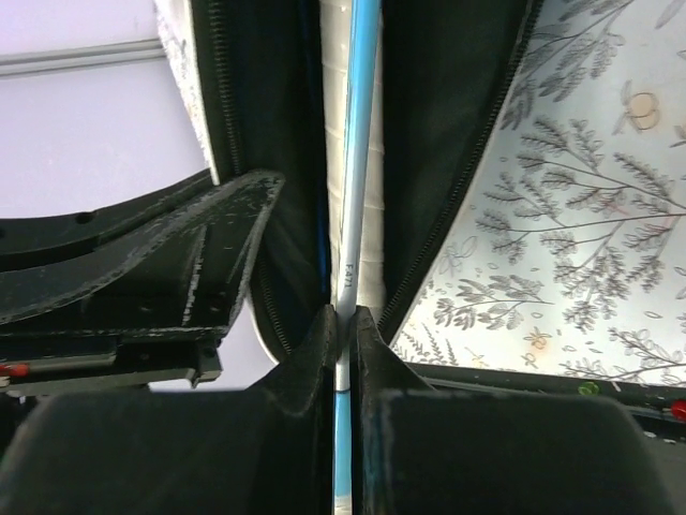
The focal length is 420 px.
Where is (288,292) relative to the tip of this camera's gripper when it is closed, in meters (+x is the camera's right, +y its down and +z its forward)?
(-0.026, -0.005, 0.053)

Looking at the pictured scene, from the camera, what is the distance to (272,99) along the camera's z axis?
0.506ft

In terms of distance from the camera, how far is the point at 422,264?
0.18 m

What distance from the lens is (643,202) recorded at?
0.537 ft

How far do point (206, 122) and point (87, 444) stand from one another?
0.14 meters

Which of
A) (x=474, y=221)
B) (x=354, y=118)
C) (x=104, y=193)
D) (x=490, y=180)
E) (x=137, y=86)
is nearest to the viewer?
(x=354, y=118)

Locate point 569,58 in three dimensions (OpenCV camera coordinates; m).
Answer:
(0.091, -0.083, 0.170)

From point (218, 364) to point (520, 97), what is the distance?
0.616ft

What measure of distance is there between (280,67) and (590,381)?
0.694ft

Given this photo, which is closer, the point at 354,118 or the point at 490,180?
the point at 354,118

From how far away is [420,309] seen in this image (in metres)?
0.33

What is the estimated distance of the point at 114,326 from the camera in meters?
0.17

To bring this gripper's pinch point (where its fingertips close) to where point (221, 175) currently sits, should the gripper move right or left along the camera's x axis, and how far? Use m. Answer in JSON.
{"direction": "left", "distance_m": 0.047}

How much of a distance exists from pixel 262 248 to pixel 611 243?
0.15 metres

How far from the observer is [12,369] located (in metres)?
0.15

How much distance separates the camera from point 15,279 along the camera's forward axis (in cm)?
15.2

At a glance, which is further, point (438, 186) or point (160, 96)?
point (160, 96)

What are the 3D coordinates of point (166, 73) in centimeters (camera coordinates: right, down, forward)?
(-39.8, -41.6, 91.8)

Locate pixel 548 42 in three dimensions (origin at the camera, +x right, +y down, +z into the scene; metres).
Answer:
(0.085, -0.092, 0.175)

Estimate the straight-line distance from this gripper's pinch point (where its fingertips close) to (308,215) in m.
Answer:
0.06

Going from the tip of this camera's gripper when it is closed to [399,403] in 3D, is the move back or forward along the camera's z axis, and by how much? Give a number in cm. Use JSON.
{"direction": "back", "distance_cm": 11.6}

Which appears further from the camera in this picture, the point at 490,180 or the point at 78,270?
the point at 490,180

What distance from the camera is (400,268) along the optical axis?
186mm

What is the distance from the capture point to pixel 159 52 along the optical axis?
35.50 inches

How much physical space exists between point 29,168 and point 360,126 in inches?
36.17

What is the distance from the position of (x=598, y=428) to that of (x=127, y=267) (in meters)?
0.16

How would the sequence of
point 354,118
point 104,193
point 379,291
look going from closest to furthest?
point 354,118 → point 379,291 → point 104,193
